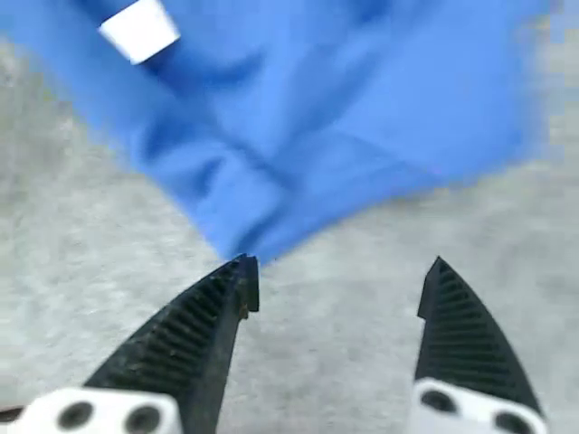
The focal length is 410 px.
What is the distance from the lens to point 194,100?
17.5cm

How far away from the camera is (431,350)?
0.092 m

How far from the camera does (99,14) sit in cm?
16.1

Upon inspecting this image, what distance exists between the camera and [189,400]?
7.9 cm

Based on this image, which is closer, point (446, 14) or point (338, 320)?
point (446, 14)

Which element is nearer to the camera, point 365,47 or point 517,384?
point 517,384

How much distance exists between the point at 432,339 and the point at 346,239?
0.103 meters

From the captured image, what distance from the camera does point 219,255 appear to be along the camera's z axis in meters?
0.200

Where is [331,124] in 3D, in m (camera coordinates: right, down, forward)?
(0.020, -0.038, 0.178)

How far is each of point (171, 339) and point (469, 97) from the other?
0.149 meters

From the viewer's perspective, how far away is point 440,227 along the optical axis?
0.193 m

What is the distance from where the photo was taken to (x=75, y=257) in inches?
7.92

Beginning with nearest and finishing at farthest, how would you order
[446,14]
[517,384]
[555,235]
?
1. [517,384]
2. [446,14]
3. [555,235]

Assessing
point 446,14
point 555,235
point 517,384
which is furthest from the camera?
point 555,235

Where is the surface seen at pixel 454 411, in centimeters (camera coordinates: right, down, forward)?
(3.0, 3.6, 7.3)

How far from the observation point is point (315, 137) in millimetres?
180

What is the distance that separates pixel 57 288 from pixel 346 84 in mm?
172

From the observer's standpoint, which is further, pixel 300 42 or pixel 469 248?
pixel 469 248

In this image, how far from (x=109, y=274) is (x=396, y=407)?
0.177m

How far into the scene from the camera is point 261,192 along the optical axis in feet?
0.614

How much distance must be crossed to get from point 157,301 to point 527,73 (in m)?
0.197

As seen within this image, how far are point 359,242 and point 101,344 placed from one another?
148mm

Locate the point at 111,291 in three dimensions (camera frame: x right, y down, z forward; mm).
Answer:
(-87, 41, 209)
